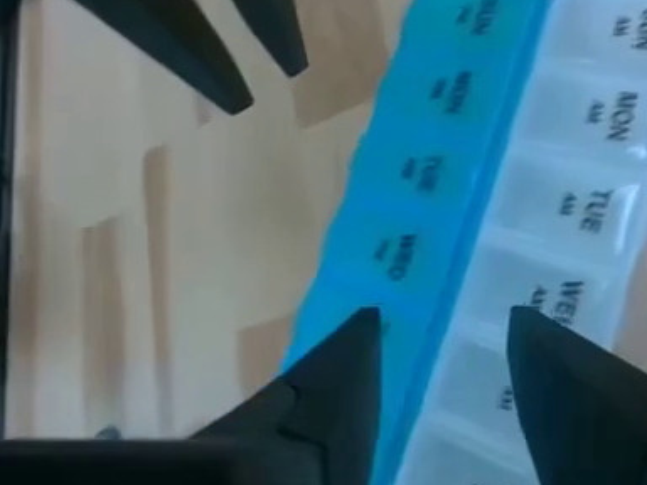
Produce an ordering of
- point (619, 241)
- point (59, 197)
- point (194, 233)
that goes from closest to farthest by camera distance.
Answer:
1. point (619, 241)
2. point (194, 233)
3. point (59, 197)

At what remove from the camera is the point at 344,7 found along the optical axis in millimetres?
239

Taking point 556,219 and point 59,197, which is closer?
point 556,219

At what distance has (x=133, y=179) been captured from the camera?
0.28 metres

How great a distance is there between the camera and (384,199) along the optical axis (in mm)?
164

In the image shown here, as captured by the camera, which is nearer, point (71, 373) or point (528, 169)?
point (528, 169)

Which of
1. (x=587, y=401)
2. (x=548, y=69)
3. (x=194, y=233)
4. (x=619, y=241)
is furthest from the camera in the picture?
(x=194, y=233)

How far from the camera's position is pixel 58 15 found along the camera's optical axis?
1.169 ft

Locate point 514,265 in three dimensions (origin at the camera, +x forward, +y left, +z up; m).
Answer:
(0.140, -0.051, -0.006)

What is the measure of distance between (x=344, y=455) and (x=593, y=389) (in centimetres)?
3.3

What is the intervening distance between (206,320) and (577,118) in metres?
0.17

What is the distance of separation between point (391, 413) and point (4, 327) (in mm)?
239

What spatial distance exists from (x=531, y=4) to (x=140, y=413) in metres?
0.22

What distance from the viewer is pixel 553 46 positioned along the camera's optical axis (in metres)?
0.15

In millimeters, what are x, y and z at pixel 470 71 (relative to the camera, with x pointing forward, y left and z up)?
(160, -45, 52)

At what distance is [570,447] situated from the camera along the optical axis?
73mm

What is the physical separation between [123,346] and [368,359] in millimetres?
200

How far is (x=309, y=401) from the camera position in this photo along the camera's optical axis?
0.220 ft

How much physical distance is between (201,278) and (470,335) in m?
0.14

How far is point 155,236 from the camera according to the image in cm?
26.4

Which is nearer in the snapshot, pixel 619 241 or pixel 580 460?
pixel 580 460

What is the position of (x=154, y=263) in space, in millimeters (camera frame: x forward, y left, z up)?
(261, 76, -10)

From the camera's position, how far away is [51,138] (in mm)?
327
